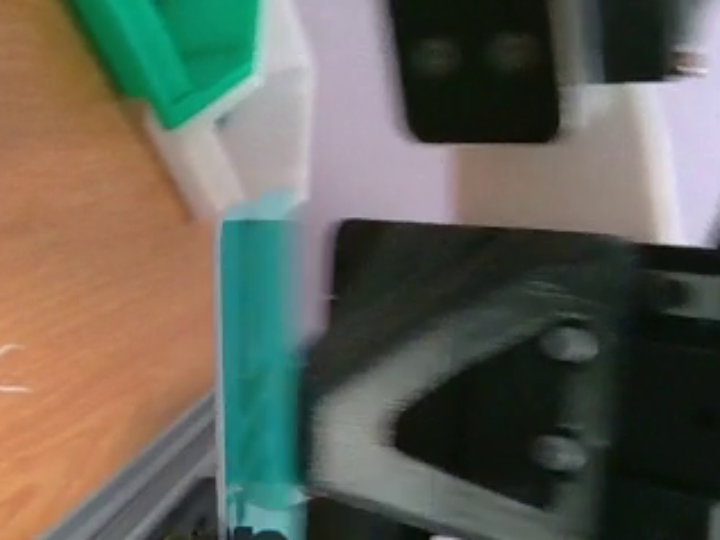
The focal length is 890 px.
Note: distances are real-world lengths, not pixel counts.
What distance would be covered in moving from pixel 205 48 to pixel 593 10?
0.396m

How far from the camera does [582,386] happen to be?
0.177 m

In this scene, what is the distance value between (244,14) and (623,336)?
16.98 inches

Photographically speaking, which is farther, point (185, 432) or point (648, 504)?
point (185, 432)

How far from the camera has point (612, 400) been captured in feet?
0.597

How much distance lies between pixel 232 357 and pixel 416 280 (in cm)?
5.6

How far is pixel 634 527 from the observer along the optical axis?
0.597 ft

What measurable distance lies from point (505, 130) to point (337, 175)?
554 millimetres

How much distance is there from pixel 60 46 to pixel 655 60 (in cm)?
35.0

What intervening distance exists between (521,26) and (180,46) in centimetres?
40.1

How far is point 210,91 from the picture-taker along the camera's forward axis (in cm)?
52.1

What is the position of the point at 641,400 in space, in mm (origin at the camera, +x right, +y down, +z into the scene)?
(56, 27, 191)

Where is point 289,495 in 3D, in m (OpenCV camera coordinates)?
(-0.011, 0.033, 0.132)

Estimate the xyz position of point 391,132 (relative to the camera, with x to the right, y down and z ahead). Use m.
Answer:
(0.024, -0.112, 0.737)

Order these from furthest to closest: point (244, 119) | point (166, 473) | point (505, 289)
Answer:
1. point (244, 119)
2. point (166, 473)
3. point (505, 289)

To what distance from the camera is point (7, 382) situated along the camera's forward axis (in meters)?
0.371

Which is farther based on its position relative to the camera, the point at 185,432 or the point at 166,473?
the point at 185,432

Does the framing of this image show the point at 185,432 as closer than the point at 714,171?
Yes

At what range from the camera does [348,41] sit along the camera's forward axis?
72.9cm

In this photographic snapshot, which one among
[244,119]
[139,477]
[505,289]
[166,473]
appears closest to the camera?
[505,289]

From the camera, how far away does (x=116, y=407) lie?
0.470m

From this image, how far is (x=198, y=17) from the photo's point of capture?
0.567 m

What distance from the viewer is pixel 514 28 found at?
0.620ft
